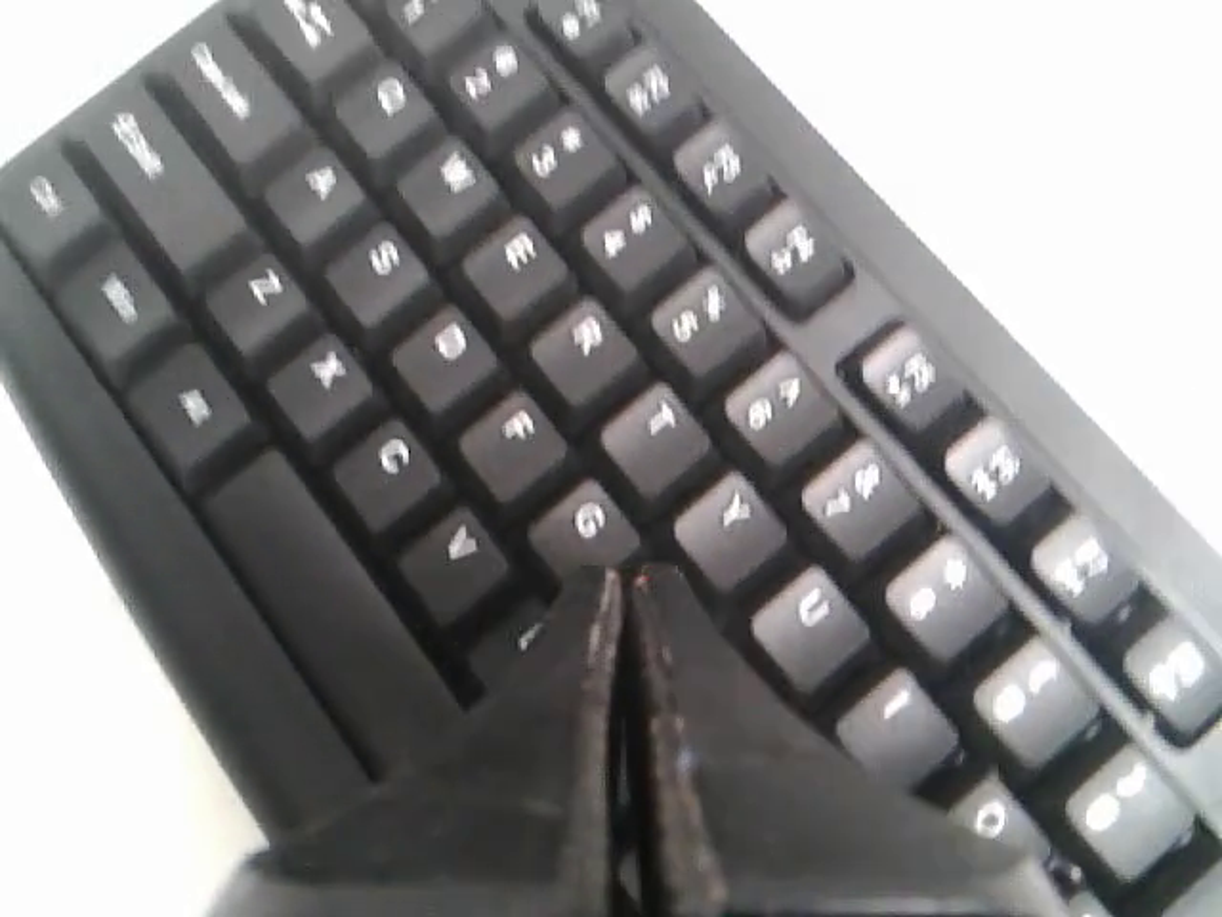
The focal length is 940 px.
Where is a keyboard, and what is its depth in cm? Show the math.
Pixel: (413, 310)
Edge pixels: (48, 458), (1123, 458)
Size in the image = 1123 - 48 = 1075 px
Real size ≈ 18.2 cm
Depth = focal length × real size / size in the image = 940 × 18.2 / 1075 = 15.9 cm
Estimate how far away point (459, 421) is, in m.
0.159
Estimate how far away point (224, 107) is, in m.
0.172
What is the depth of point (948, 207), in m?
0.185
